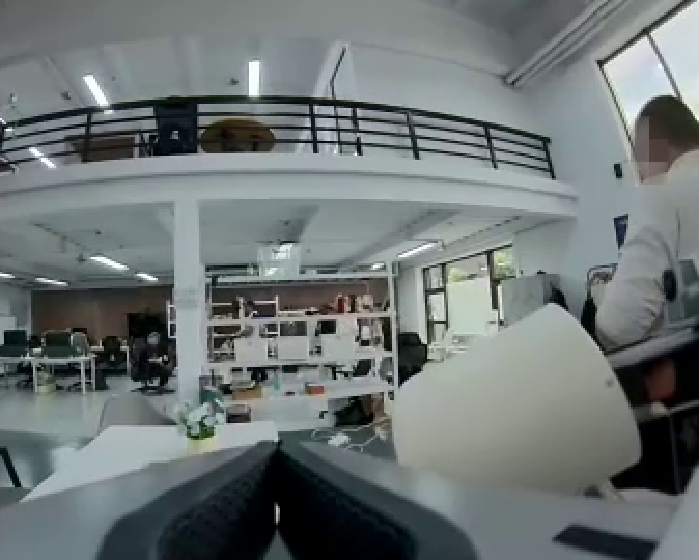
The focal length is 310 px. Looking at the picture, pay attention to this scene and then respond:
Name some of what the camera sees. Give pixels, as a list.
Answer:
- cup (517, 397)

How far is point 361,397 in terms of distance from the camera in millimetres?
3571

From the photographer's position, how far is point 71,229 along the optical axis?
3.394 m

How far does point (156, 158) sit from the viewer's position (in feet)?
8.489

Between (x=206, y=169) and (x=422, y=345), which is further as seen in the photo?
(x=422, y=345)

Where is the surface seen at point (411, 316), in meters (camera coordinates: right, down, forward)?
(1.363, 0.783, 6.932)

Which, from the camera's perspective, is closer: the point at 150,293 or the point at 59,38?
the point at 59,38

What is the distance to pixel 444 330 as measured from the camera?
688.0 centimetres

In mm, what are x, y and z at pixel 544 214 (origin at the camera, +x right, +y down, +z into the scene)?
(2854, -924, 4386)

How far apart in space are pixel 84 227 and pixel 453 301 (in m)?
7.087

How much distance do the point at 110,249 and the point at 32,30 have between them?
395.8 cm

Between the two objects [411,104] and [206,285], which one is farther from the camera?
[411,104]

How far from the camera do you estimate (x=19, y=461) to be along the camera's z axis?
5.093 feet

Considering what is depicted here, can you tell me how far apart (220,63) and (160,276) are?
176.72 inches

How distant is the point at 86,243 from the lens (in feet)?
13.451

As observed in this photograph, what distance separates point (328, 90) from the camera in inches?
206.81

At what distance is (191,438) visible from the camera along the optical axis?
0.801 meters

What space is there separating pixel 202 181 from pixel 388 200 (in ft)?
6.527
